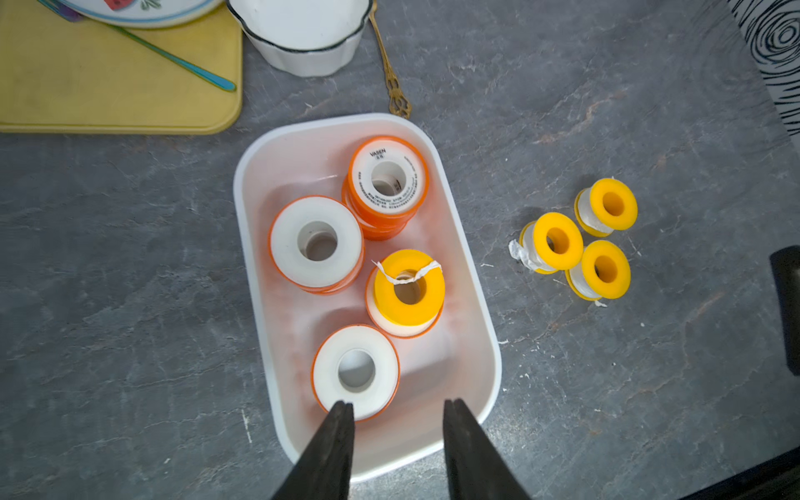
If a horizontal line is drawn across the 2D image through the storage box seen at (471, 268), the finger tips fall below it.
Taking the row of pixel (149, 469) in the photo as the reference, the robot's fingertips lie above it.
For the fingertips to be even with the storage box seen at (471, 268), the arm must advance 13 centimeters.
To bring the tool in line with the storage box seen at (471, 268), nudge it right.
